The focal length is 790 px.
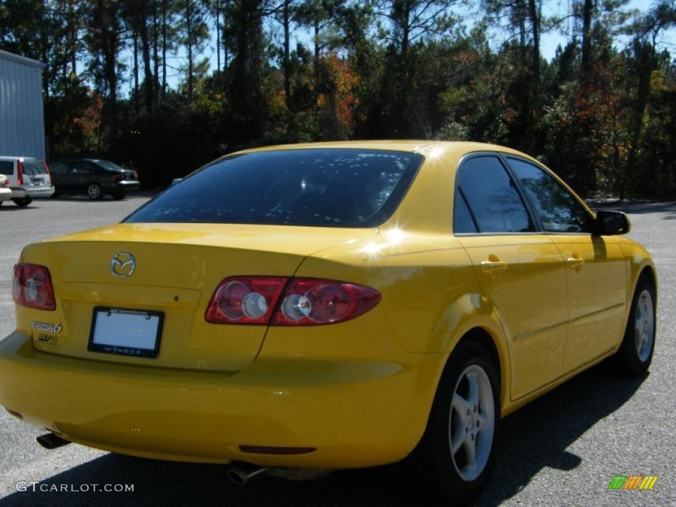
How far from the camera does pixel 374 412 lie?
9.16 ft

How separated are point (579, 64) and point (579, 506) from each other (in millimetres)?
40178

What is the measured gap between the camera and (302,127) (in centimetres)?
4366

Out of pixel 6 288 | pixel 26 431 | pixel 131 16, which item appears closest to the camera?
pixel 26 431

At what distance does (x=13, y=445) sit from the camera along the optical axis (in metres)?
4.09

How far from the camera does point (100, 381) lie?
291cm

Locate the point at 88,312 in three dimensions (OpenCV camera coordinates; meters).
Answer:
(-0.98, 0.23, 3.09)

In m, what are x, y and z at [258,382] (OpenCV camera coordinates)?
(-0.28, 0.45, 2.72)

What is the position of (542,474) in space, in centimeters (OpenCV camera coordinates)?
(96, 103, 369)

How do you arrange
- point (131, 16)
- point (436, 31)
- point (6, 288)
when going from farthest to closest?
point (131, 16) → point (436, 31) → point (6, 288)

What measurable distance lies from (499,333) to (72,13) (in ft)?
172

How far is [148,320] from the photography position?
9.65 ft

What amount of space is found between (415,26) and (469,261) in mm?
39901

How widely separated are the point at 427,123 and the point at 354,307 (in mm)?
39382

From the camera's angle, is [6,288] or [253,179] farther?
[6,288]

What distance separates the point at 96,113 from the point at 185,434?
191ft

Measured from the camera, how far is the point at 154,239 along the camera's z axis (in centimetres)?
311

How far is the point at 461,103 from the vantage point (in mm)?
42312

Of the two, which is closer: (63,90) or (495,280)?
(495,280)

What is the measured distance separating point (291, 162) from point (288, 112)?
40.9 meters

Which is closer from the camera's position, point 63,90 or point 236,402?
point 236,402

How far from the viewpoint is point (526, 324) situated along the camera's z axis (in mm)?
3754

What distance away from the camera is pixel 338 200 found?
11.3ft
